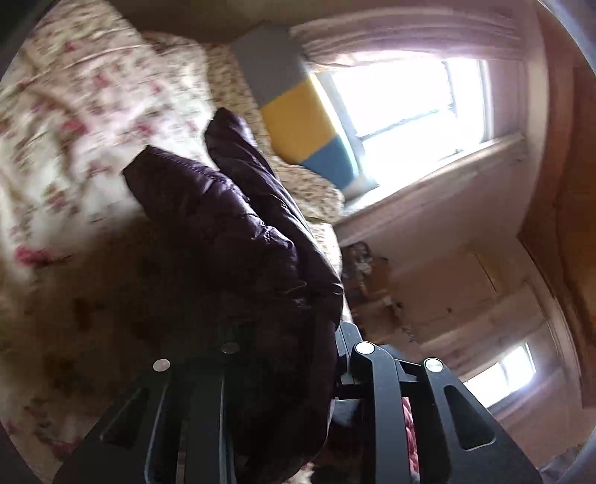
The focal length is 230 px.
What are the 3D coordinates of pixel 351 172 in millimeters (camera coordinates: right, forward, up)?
(340, 1394, 493)

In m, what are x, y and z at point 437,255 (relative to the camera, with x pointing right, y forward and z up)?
(1.772, 2.564, -0.078)

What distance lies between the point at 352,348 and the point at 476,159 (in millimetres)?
2128

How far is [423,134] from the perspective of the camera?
1480mm

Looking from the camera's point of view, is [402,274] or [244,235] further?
[402,274]

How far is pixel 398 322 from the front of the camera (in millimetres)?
2753

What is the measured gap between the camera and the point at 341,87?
121.6 centimetres

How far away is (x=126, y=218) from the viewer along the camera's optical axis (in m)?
0.153

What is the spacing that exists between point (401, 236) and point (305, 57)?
77.36 inches

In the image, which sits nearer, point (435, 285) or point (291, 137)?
point (291, 137)

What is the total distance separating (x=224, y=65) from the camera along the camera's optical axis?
69.1 centimetres

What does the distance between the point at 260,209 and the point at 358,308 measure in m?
2.027

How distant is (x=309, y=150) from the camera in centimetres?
114.9

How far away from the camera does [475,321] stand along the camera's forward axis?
2211 mm

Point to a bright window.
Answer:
(406, 101)

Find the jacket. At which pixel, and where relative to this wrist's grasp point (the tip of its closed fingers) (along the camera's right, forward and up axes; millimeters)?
[238,231], offset (-30, -19, 44)

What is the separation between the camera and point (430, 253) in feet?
8.314

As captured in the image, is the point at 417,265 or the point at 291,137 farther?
the point at 417,265

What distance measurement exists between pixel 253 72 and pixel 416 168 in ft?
4.869
